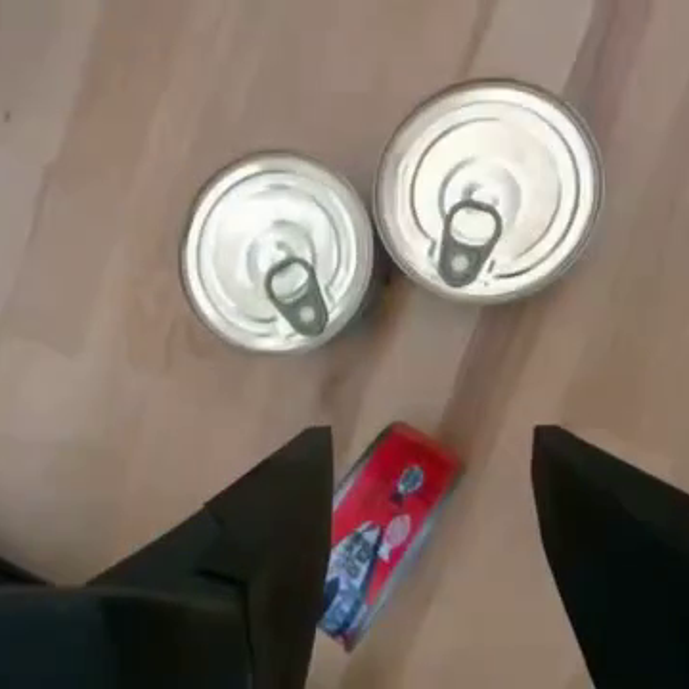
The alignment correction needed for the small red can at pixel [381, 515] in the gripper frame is 1 cm left and 7 cm down.
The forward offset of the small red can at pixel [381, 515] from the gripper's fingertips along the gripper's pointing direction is 8 cm.
